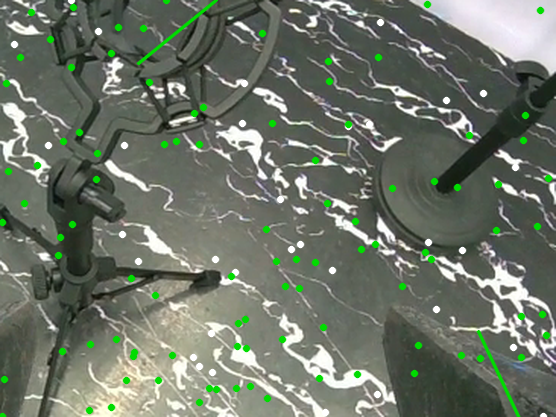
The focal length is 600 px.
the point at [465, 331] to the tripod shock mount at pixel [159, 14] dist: 392 mm.
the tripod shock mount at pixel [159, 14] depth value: 561 mm.
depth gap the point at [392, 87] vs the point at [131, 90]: 79 mm.
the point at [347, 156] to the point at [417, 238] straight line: 95 mm.
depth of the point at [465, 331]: 497 mm.
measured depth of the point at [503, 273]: 532 mm.
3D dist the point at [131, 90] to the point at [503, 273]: 360 mm.
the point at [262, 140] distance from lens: 527 mm.
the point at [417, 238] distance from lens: 512 mm.
